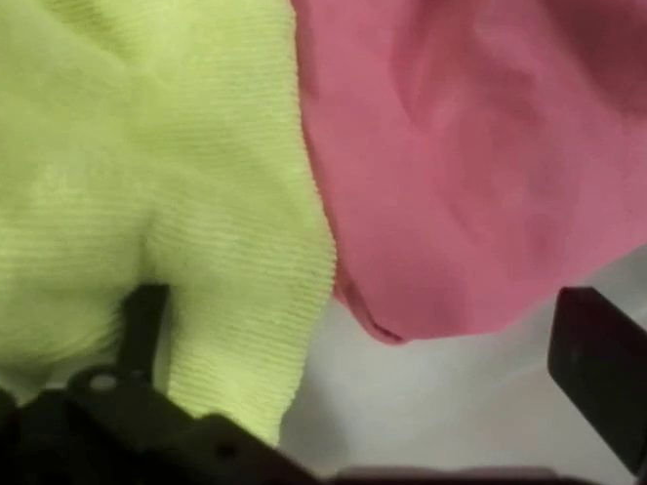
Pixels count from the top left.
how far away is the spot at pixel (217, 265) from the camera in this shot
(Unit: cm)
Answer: 14.5 centimetres
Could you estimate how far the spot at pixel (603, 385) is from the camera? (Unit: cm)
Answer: 14.8 centimetres
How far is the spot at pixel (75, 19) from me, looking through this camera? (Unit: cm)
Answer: 15.3 centimetres
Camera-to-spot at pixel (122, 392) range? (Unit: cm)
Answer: 11.1 centimetres
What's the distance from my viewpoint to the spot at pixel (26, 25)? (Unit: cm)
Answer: 13.7 centimetres
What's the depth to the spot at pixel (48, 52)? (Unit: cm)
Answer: 14.0 centimetres
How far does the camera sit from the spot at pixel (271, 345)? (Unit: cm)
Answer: 15.4 centimetres
